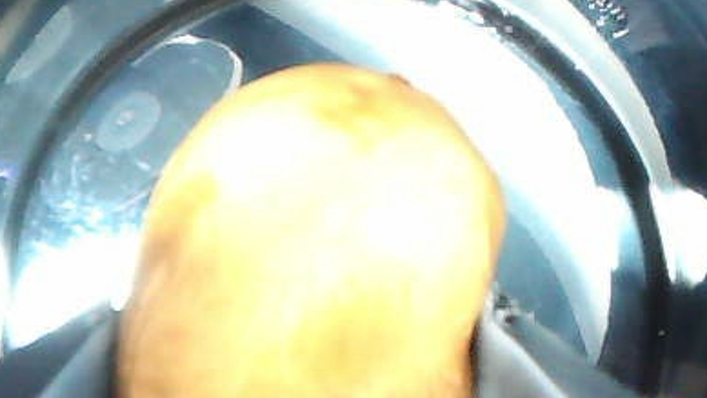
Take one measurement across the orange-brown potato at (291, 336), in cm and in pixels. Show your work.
Actual size ≈ 4.8 cm
Edge pixels: (124, 309), (472, 367)
Size in the image = sqrt((472 - 124)^2 + (367 - 309)^2) = 353 px
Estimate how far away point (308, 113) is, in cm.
10.9
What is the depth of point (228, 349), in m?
0.10
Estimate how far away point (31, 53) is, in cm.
16.4
